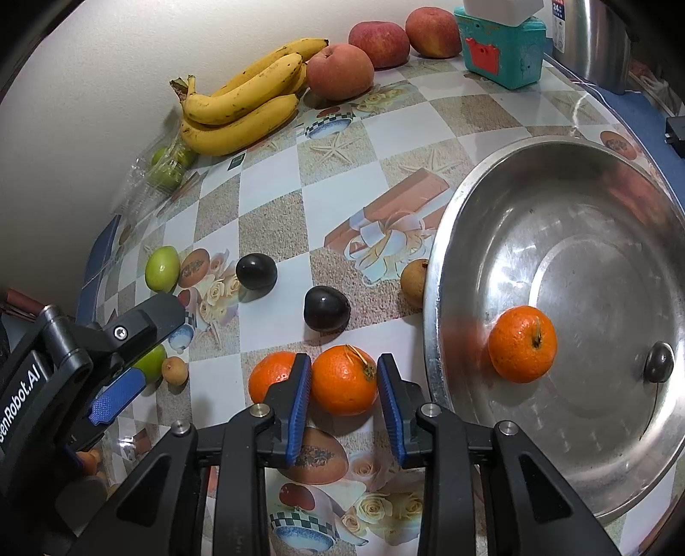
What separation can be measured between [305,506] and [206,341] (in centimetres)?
15.1

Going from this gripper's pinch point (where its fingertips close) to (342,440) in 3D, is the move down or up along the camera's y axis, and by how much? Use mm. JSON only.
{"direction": "down", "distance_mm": 50}

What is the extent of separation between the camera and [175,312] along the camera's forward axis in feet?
0.330

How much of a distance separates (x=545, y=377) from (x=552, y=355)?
2.7 centimetres

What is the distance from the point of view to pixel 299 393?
0.299 feet

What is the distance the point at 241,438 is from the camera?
0.206ft

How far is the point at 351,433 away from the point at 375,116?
0.256 metres

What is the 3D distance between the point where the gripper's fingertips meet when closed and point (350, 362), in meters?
0.008

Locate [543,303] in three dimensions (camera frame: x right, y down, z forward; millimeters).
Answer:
(116, 5, 118)

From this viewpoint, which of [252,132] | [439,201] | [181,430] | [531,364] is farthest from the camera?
[252,132]

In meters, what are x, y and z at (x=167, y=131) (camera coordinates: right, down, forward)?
(-0.307, -0.289, 0.320)

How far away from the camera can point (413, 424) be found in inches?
2.89

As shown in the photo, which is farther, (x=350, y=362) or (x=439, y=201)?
(x=439, y=201)

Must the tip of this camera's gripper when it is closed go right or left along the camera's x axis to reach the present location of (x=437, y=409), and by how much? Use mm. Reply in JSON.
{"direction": "right", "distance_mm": 31}

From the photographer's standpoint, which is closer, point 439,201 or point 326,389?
point 326,389

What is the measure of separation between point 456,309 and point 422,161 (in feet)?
0.386

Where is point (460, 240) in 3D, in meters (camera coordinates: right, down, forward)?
(0.060, -0.027, 0.121)

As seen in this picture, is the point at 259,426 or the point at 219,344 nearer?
the point at 259,426

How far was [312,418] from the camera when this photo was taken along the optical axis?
14.9cm

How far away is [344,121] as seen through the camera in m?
0.213

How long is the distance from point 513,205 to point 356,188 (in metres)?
0.112

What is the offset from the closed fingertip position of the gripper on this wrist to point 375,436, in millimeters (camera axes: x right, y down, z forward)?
(18, 44, 4)

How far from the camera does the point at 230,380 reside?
179mm

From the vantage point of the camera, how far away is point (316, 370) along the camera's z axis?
0.126 metres

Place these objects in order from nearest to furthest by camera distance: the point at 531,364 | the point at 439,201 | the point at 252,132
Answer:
1. the point at 531,364
2. the point at 439,201
3. the point at 252,132

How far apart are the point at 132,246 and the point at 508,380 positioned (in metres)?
0.483

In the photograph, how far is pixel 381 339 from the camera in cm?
14.9
